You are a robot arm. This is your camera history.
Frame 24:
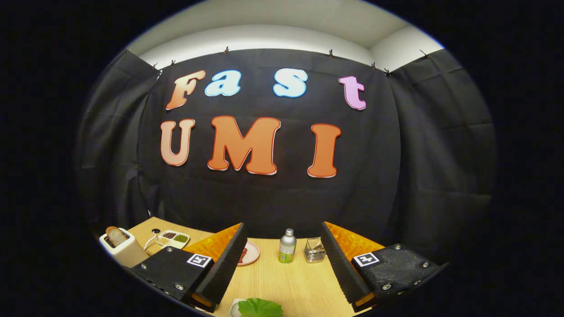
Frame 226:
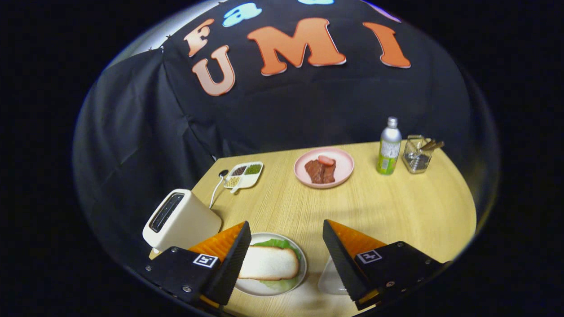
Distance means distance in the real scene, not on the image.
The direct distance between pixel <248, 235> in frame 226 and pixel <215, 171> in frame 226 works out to 672 mm.
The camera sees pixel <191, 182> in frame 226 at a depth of 939 mm.
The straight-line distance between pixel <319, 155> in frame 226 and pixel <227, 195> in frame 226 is 396 mm.
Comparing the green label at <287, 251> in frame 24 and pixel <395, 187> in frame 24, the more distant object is pixel <395, 187> in frame 24.
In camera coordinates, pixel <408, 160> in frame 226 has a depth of 342 mm.
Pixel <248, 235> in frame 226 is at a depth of 124 mm.
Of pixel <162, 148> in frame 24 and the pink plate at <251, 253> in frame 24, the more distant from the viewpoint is pixel <162, 148> in frame 24.
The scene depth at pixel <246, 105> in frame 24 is 732 mm.
